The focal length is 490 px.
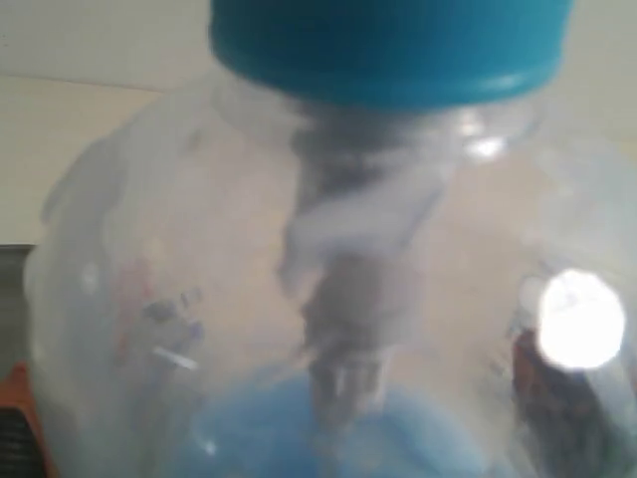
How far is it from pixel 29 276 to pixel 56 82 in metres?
0.328

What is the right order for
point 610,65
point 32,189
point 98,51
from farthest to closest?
point 98,51, point 610,65, point 32,189

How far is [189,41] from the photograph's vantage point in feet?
1.675

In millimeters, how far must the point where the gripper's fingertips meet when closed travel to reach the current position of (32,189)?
352

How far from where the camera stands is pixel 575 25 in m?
0.433

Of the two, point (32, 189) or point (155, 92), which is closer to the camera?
point (32, 189)

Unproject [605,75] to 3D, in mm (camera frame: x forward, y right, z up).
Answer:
(453, 264, 132)

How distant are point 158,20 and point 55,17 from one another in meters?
0.118

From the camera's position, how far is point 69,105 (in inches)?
20.08

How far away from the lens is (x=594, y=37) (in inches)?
17.15

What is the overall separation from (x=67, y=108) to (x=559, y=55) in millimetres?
481

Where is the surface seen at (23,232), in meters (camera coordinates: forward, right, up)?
(0.343, -0.204, -0.009)

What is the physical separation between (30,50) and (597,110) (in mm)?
599

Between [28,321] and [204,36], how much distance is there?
0.333 m

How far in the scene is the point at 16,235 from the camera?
13.42 inches

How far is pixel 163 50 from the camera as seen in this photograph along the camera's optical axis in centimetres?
52.2

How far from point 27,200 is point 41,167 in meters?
0.049

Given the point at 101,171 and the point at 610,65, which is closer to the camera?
the point at 101,171

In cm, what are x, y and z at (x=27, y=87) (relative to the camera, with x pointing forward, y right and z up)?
(54.3, -31.7, 14.5)

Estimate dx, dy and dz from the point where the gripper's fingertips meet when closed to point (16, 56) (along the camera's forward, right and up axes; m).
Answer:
(0.441, -0.342, 0.219)

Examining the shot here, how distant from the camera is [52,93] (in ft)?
1.749

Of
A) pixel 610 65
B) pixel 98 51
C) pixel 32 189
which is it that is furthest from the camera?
pixel 98 51

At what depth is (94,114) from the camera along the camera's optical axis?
1.630 feet

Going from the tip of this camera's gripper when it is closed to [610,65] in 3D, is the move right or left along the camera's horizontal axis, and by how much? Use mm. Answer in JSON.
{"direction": "right", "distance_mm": 263}

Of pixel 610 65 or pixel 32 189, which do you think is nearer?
pixel 32 189

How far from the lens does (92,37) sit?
0.529m
